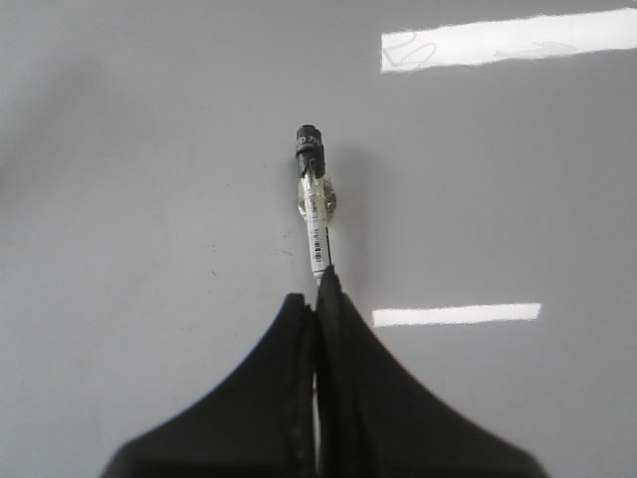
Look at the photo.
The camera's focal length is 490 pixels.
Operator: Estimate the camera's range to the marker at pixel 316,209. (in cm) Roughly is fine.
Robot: 34 cm
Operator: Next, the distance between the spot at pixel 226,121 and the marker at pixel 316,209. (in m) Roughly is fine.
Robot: 0.12 m
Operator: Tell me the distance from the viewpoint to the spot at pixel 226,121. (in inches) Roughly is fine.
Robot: 16 in
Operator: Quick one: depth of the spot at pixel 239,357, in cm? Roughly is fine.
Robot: 35 cm
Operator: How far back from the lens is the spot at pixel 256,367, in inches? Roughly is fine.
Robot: 3 in
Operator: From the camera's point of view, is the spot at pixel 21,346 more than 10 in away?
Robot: Yes
